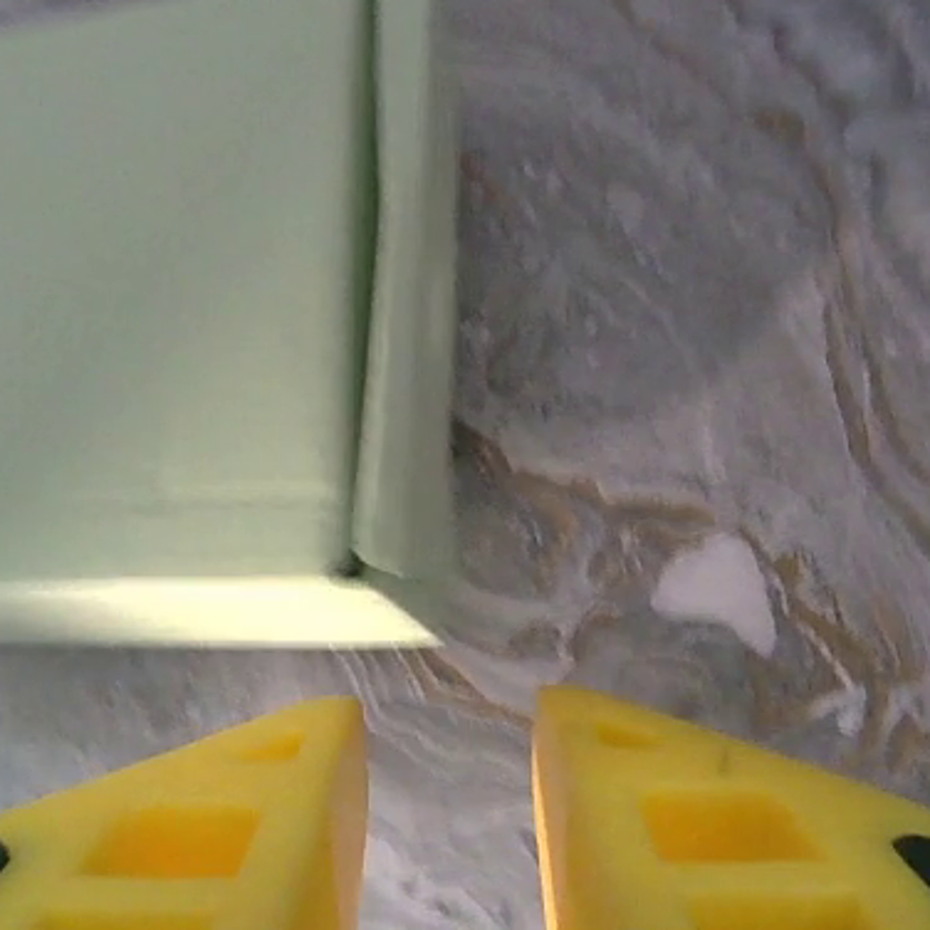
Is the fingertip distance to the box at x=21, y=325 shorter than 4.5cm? no
